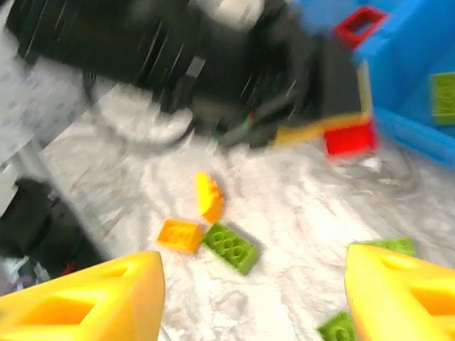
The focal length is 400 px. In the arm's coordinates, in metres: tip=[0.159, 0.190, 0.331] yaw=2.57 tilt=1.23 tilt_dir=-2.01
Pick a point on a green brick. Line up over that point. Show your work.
Green brick: pixel (222, 241)
Where the gripper would land: below the picture
Error right in the picture ≈ -0.150 m
Error up in the picture ≈ 0.169 m
Picture right, in the arm's axes = (cos(yaw), sin(yaw)) = (cos(2.57), sin(2.57)) = (-0.841, 0.541)
Picture up, in the arm's axes = (-sin(yaw), cos(yaw)) = (-0.541, -0.841)
Move = error right * picture right + error up * picture up = -0.150 * (-0.841, 0.541) + 0.169 * (-0.541, -0.841) = (0.035, -0.223) m
New position = tip + move = (0.159, 0.190) + (0.035, -0.223) = (0.194, -0.033) m
Length of the move = sqrt(0.035^2 + (-0.223)^2) = 0.226 m
Lined up before moving (within 0.02 m)? 0.226 >= 0.02, so no
